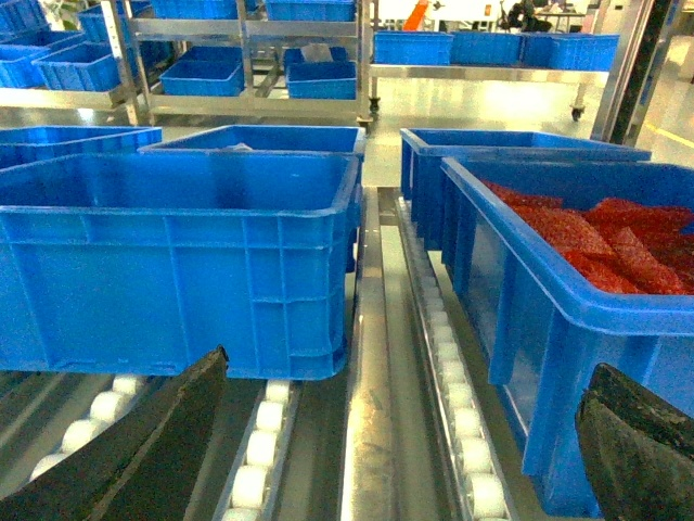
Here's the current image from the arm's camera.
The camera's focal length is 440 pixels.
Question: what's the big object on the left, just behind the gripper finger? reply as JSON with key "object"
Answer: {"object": "blue plastic bin"}

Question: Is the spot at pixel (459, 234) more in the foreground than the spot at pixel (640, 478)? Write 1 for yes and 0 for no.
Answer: 0

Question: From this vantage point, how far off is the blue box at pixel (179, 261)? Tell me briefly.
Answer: 35.7cm.

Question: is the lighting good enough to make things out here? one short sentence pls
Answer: Yes, the scene is brightly lit and the main objects are easy to make out.

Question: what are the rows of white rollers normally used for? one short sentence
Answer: They let bins or boxes roll along easily.

